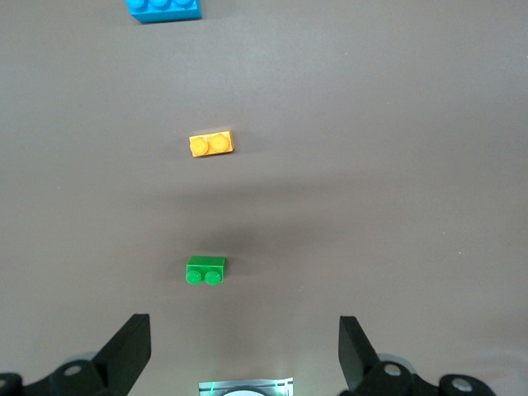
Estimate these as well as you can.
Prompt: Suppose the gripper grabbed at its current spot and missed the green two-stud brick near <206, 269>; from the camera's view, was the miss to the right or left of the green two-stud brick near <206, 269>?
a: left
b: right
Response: b

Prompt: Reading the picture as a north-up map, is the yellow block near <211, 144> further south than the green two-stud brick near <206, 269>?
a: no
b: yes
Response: a

